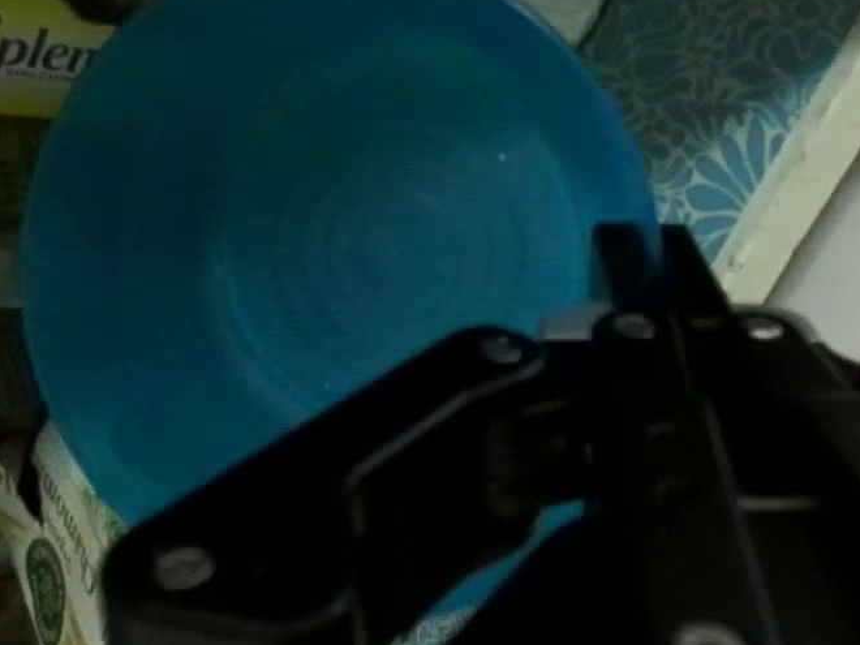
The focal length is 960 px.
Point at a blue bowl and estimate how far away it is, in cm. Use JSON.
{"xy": [343, 160], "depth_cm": 20.2}
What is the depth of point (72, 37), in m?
0.331
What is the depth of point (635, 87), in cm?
25.3
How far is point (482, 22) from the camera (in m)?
0.172
